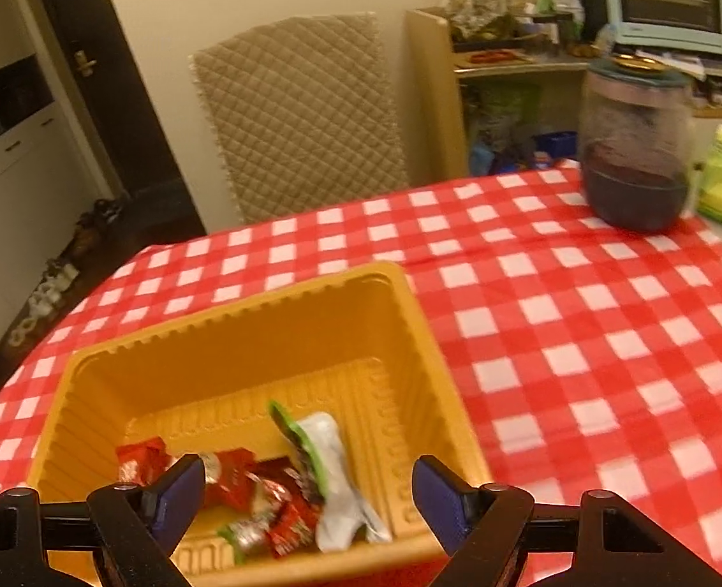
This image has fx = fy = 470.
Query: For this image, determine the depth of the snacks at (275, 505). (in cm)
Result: 25.4 cm
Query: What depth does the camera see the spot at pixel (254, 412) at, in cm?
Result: 34.2 cm
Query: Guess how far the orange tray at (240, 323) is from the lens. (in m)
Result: 0.341 m
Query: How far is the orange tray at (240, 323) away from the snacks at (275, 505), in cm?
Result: 13.8 cm
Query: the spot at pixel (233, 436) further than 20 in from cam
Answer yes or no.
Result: no
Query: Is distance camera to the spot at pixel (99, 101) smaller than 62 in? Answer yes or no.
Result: no
